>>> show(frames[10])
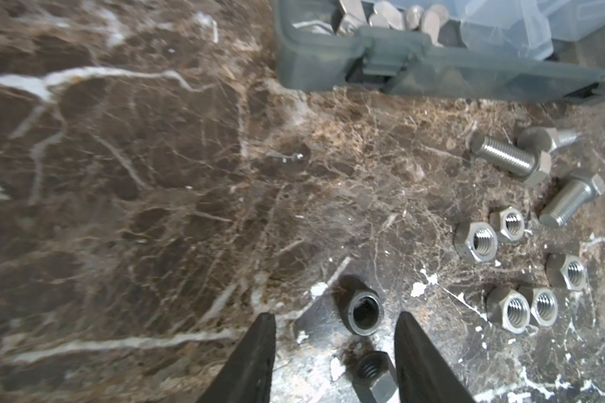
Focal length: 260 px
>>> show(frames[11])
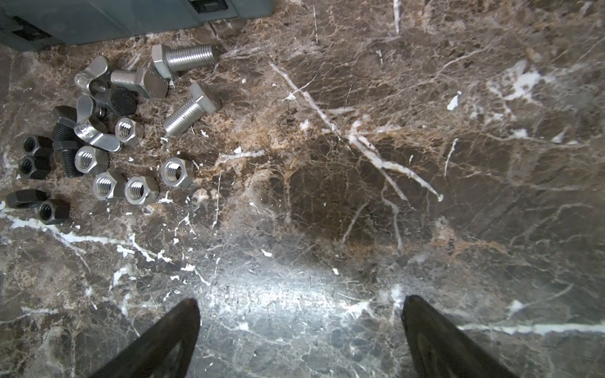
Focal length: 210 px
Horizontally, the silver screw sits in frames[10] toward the right.
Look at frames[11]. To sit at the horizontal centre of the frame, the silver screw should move right.
